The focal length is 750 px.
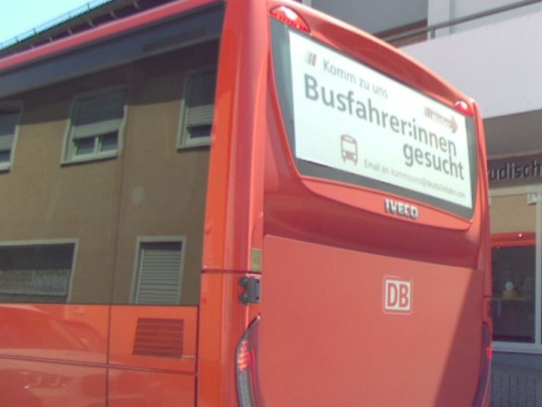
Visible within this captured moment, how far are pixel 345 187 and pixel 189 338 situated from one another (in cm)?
97

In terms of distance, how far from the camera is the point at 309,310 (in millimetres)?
3269

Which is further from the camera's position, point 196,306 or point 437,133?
point 437,133

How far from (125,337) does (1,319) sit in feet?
3.69

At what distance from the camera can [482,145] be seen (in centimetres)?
458

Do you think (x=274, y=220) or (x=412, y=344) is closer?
(x=274, y=220)

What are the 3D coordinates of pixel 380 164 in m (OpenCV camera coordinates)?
(0.53, -0.19, 3.63)

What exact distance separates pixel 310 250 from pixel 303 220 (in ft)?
0.45

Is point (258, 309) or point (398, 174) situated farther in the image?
point (398, 174)

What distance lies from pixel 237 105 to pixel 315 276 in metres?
0.79

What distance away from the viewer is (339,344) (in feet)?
11.1

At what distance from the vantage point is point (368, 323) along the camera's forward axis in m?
3.54

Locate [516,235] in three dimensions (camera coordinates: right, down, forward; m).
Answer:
(1.63, 0.19, 4.82)

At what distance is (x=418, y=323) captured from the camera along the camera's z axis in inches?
152

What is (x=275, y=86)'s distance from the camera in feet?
10.9

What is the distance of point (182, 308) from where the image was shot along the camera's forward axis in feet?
11.3

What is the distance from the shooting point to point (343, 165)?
3475 millimetres

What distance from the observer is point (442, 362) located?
3978 mm

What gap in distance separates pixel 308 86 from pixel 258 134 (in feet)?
1.13

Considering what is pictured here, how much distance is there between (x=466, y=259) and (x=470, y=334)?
45 centimetres

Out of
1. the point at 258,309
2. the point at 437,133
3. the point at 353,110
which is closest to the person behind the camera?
the point at 258,309

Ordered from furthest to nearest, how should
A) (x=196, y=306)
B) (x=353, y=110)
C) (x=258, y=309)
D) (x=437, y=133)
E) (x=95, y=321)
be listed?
(x=437, y=133) > (x=95, y=321) > (x=353, y=110) > (x=196, y=306) > (x=258, y=309)

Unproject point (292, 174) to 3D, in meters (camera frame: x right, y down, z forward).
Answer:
(0.10, -0.12, 3.29)
